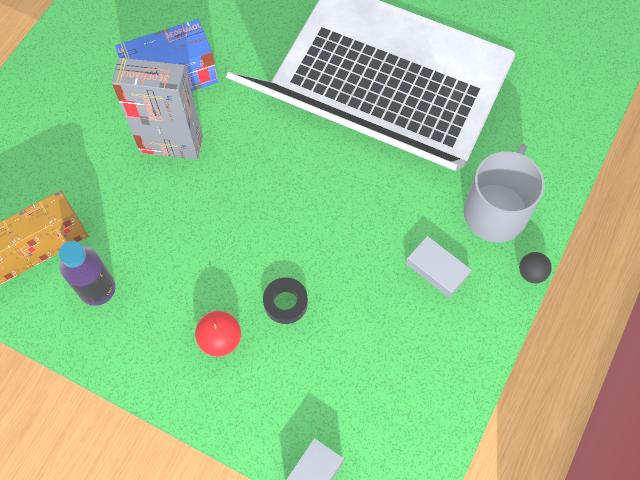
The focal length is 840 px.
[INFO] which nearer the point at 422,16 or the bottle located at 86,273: the bottle located at 86,273
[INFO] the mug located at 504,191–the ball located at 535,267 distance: 13.8 cm
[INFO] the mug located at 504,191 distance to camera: 120.8 cm
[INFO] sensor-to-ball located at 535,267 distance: 112.3 cm
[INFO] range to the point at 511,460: 178.5 cm
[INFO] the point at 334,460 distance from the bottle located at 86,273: 38.5 cm
